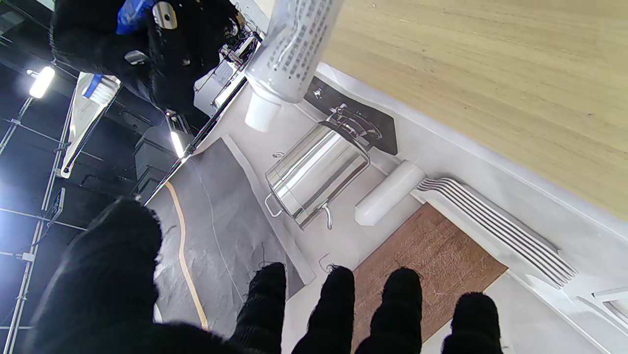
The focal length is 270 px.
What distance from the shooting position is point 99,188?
159.74 inches

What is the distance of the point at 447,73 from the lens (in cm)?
37.4

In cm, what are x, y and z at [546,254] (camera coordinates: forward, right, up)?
(39.9, 36.0, -10.1)

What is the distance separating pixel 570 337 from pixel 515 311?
0.065m

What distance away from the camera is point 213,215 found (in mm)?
907

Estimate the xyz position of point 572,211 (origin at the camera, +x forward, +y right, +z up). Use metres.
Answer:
(0.395, 0.397, -0.035)

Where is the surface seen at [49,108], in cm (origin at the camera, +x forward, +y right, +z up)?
(409.7, -400.5, 121.8)

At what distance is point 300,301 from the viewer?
578 millimetres

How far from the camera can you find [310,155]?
753 mm

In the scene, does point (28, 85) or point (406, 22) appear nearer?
point (406, 22)

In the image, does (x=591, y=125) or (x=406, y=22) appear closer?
(x=591, y=125)

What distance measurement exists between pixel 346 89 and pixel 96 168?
4.746 m

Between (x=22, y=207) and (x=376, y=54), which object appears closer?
(x=376, y=54)

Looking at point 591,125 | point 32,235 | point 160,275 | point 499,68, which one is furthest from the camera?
point 32,235

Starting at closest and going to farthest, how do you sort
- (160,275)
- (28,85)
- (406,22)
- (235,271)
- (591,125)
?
1. (591,125)
2. (406,22)
3. (235,271)
4. (160,275)
5. (28,85)

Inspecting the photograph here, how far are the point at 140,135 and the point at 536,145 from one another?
5614mm

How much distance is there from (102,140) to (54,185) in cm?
106.8

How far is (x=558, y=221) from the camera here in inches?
15.90

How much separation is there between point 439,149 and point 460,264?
22.5cm

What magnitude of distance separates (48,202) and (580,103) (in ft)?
15.585

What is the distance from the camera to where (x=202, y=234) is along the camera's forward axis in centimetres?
90.0

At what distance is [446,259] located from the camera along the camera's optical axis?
0.468 metres

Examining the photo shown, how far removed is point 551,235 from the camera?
40.5cm
